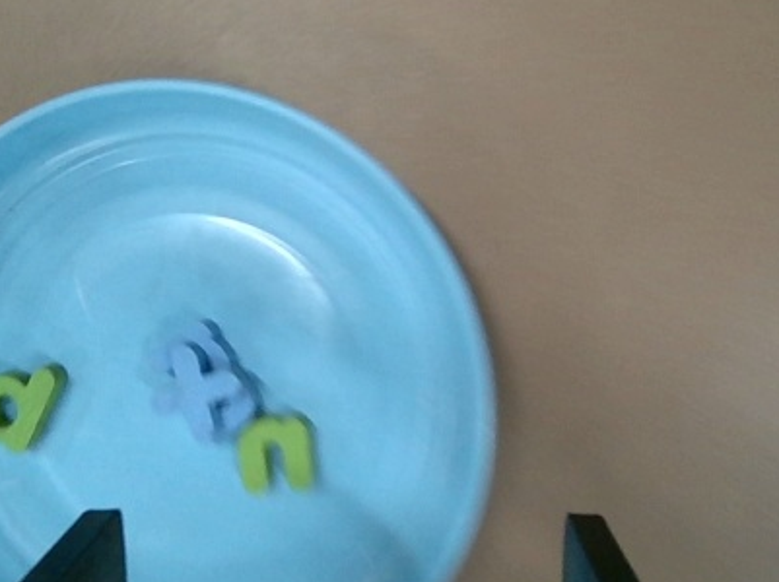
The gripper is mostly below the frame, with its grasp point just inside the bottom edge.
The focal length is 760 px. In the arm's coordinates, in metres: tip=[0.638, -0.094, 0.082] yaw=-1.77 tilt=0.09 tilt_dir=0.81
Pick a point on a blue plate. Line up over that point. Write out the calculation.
Blue plate: at (152, 546)
Going straight down, the gripper lands at: (379, 455)
Offset right in the picture ≈ -0.078 m
Offset up in the picture ≈ -0.033 m
Picture right, in the arm's axes = (cos(yaw), sin(yaw)) = (cos(-1.77), sin(-1.77)) = (-0.198, -0.980)
Picture up, in the arm's axes = (-sin(yaw), cos(yaw)) = (0.980, -0.198)
Move = offset right × picture right + offset up × picture up = -0.078 × (-0.198, -0.980) + (-0.033) × (0.980, -0.198) = (-0.017, 0.083) m
New position = tip + move = (0.638, -0.094) + (-0.017, 0.083) = (0.621, -0.011) m
Length of the move = √((-0.017)² + 0.083²) = 0.085 m
Lined up already (within 0.02 m)? 0.085 ≥ 0.02, so no
